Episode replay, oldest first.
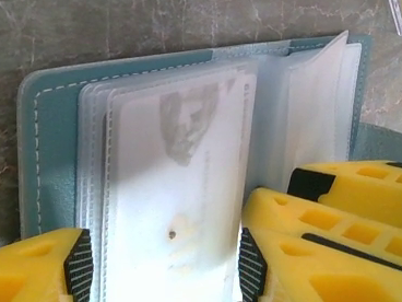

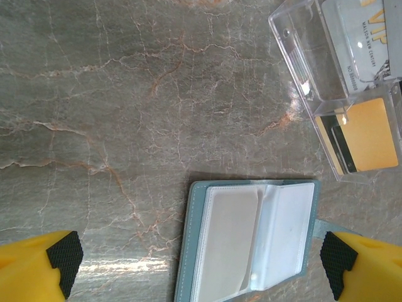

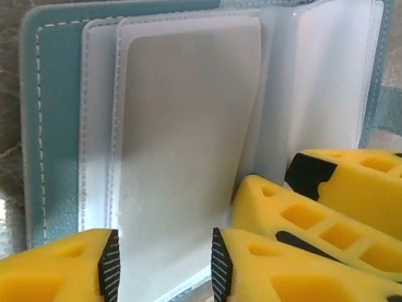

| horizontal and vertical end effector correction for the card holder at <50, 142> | 1.1 inches left, 0.7 inches up. |
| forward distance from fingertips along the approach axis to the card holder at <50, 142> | 0.6 inches. |
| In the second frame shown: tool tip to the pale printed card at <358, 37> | 7.8 inches. |
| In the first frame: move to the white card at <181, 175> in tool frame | 0.2 inches right, 0.0 inches up, 1.0 inches forward. |
